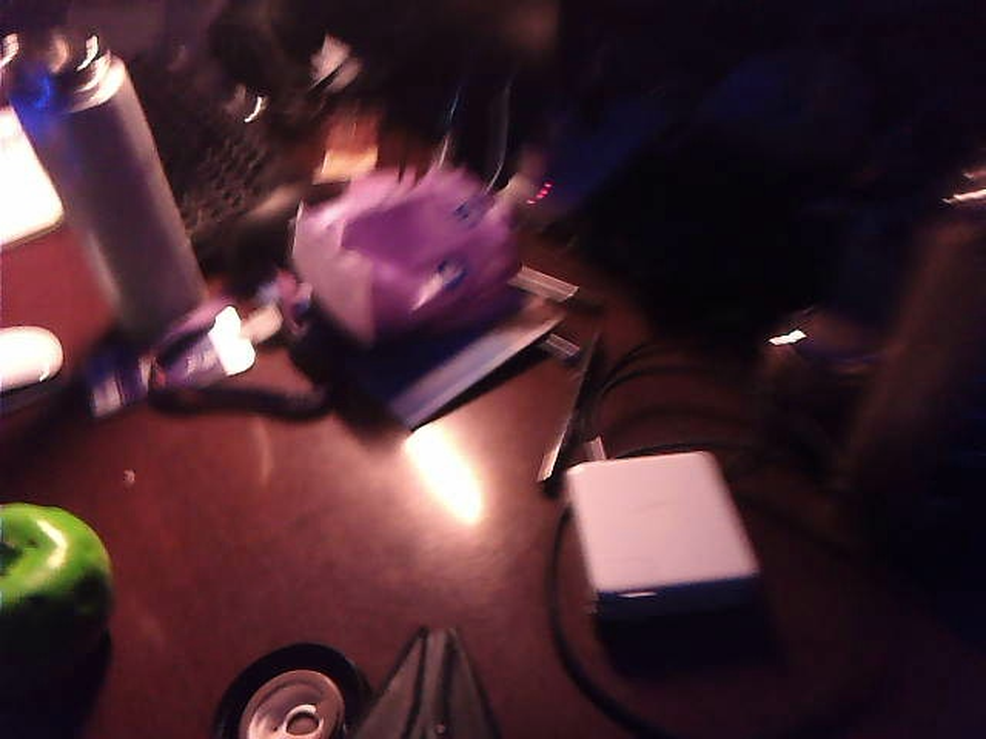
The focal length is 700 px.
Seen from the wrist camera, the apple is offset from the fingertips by 0.184 m left.
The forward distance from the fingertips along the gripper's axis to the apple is 0.141 m.
